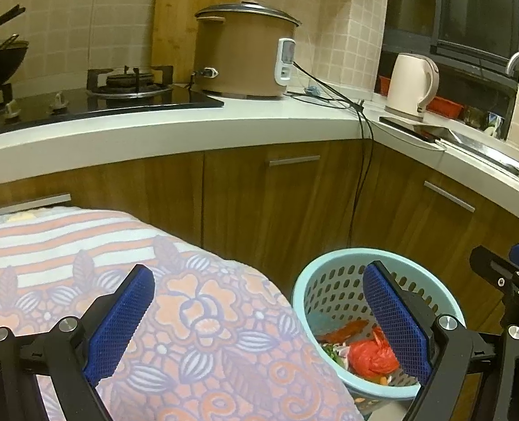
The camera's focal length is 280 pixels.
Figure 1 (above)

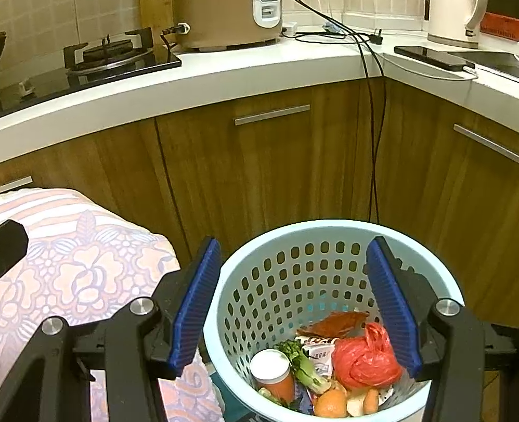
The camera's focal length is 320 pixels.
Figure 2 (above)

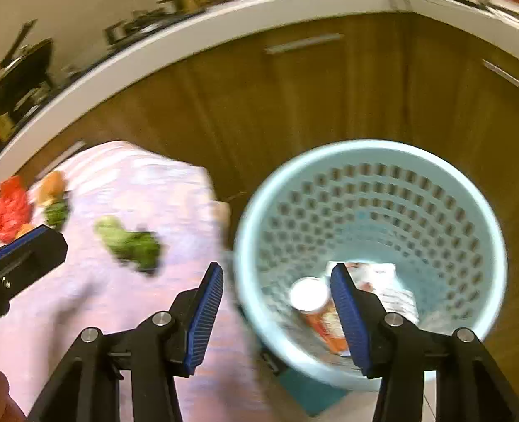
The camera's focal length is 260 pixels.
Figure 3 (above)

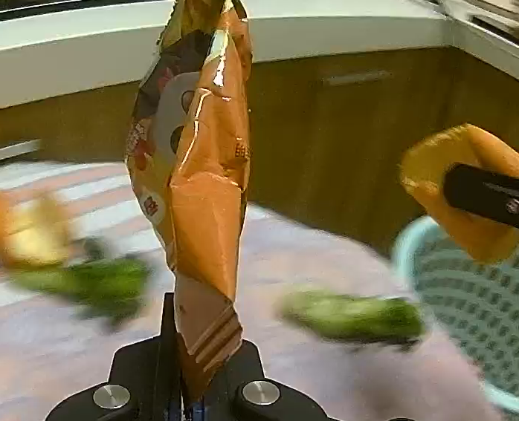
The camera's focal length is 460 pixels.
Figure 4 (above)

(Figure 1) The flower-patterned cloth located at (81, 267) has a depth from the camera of 10 inches.
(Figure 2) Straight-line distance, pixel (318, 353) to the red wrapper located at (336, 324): 2 inches.
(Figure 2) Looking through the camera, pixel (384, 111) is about 23 inches away.
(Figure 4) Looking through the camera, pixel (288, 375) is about 10 inches away.
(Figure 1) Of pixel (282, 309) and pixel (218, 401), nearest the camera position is pixel (218, 401).
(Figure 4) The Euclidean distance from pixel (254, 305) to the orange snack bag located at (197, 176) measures 8 inches.
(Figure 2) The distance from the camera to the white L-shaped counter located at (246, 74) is 18 inches.
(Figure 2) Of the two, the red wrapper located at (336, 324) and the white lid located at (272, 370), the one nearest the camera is the white lid.
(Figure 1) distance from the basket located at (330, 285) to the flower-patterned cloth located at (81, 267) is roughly 15 inches
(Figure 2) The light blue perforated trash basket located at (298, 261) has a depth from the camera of 17 inches.
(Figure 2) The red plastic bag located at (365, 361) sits 14 inches from the camera.
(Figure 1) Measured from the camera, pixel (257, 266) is 27 inches away.
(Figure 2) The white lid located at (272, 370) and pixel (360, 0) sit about 45 inches from each other.
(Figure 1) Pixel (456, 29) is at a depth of 30 inches.
